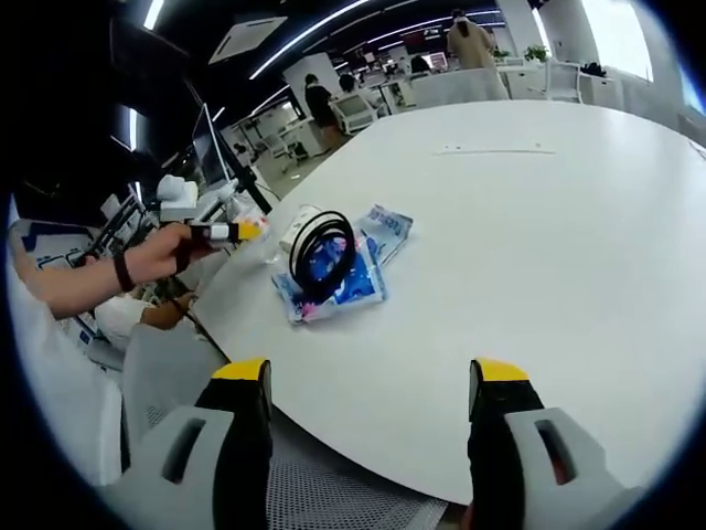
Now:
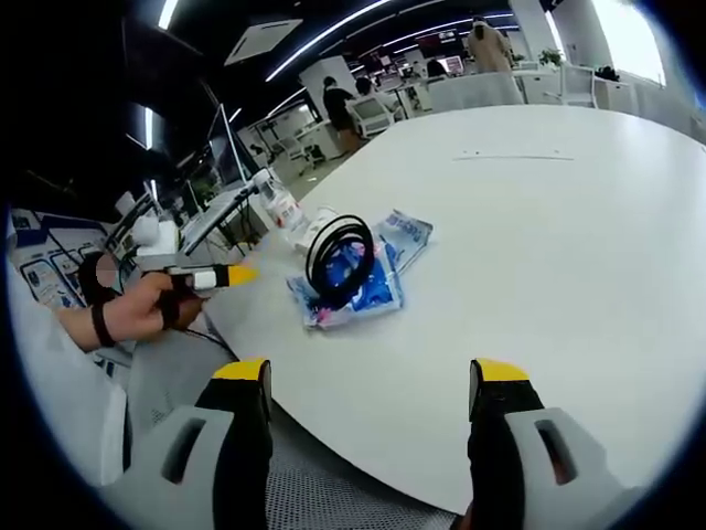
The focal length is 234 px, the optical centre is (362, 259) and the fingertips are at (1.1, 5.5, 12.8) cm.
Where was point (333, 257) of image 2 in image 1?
[316, 253]
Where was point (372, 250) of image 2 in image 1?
[354, 245]
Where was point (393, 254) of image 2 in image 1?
[374, 248]
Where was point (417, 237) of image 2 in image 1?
[398, 231]
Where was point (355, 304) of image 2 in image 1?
[338, 297]
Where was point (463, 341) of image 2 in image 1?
[447, 334]
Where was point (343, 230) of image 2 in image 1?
[325, 225]
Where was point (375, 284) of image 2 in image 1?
[357, 277]
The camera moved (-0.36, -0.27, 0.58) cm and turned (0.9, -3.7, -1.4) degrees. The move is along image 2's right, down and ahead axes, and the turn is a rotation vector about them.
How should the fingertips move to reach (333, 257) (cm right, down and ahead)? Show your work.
Same point in image 1: (316, 253)
Lens distortion: small
With the camera's turn undone = (316, 253) rotated by (-0.9, 3.7, 1.4) degrees = (332, 256)
Parallax in x = 332 - 333 = -1 px, too small to triangulate
Depth by eye ≈ 31.6 cm
Right of the camera = (x - centre x) * depth / focal length = (333 - 362) * 31.6 / 234 = -3.9 cm
Down from the camera = (y - centre y) * depth / focal length = (257 - 259) * 31.6 / 234 = -0.3 cm
From the fingertips = (right, down, depth) - fingertips = (-3.9, -0.3, 31.6) - (1.1, 5.5, 12.8) = (-5.0, -5.8, 18.8) cm
Between the fingers? no
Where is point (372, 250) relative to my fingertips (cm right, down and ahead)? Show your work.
Same point in image 1: (354, 245)
Lens distortion: small
With the camera's turn undone = (354, 245) rotated by (-0.9, 3.7, 1.4) degrees = (369, 249)
Parallax in x = 369 - 372 = -3 px, too small to triangulate
Depth by eye ≈ 27.2 cm
Right of the camera = (x - centre x) * depth / focal length = (372 - 362) * 27.2 / 234 = 1.2 cm
Down from the camera = (y - centre y) * depth / focal length = (250 - 259) * 27.2 / 234 = -1.0 cm
From the fingertips = (right, down, depth) - fingertips = (1.2, -1.0, 27.2) - (1.1, 5.5, 12.8) = (0.1, -6.5, 14.4) cm
Between the fingers? no
